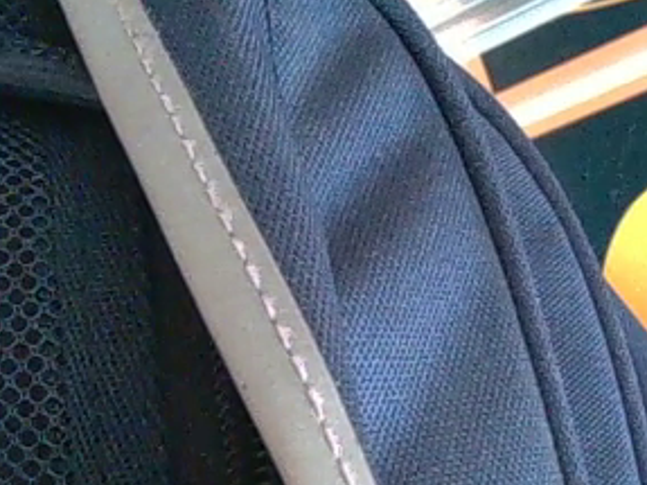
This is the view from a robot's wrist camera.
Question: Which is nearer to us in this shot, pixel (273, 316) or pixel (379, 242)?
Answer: pixel (273, 316)

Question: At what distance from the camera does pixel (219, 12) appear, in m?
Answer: 0.109 meters

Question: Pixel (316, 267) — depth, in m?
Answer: 0.093 meters

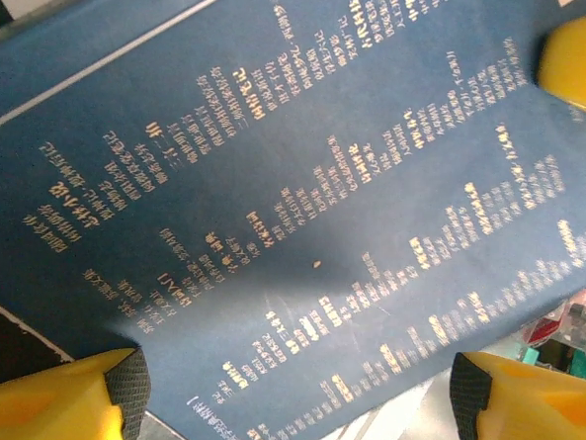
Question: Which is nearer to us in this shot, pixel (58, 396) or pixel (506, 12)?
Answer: pixel (58, 396)

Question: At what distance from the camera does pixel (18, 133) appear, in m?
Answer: 0.073 meters

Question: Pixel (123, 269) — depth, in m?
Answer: 0.088 meters

